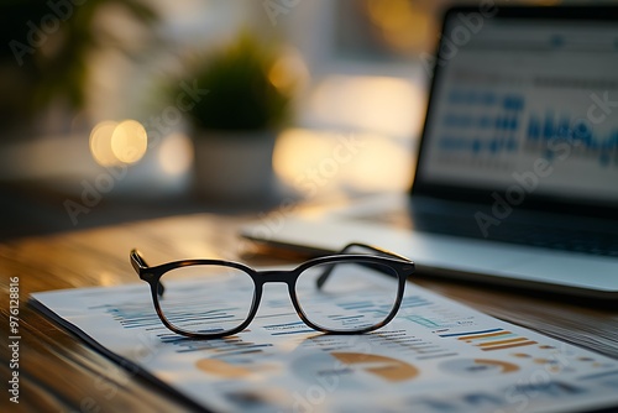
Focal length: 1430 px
Q1. Checking: how far is the glasses lens located at (347, 294) from my camera right now (mm)?
A1. 846 millimetres

Q2. How far is point (204, 346) from me, looking through this camera (mm)?
A2. 732 millimetres

Q3. How far off is the glasses lens located at (347, 294) from the eyeglasses located at (308, 287) (mm)?
A3. 28 millimetres

